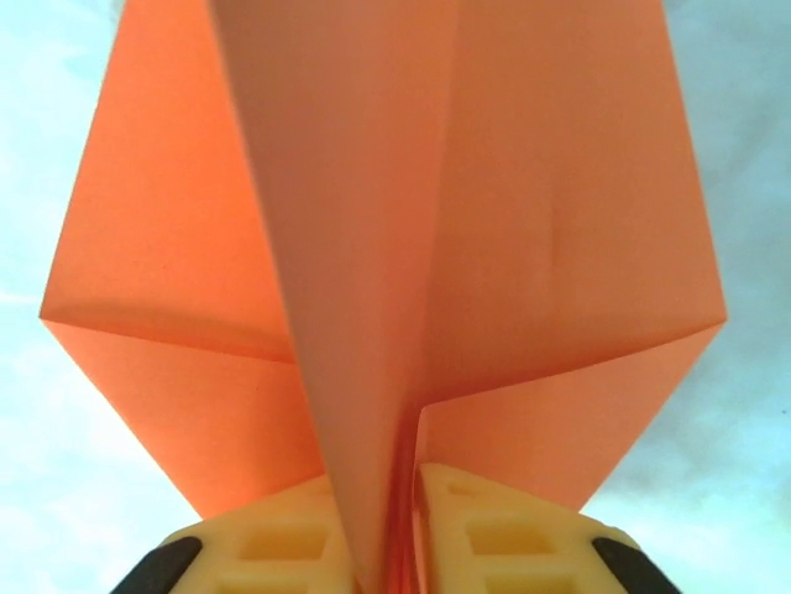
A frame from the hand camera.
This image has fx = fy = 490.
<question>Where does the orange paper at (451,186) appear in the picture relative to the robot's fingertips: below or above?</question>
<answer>above</answer>
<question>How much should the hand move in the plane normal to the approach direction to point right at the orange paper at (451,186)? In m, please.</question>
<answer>right by 0.009 meters / up by 0.055 meters</answer>
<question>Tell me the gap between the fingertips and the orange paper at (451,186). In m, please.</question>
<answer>roughly 0.057 meters</answer>
